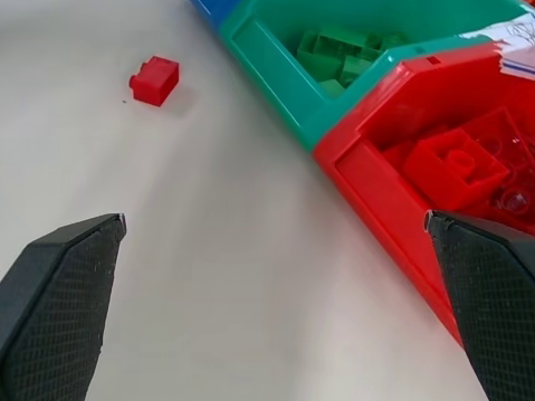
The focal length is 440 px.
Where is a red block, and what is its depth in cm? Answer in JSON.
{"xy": [158, 78], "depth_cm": 27.8}
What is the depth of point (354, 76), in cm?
27.6
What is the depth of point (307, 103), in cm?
24.2
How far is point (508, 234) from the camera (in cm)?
7.8
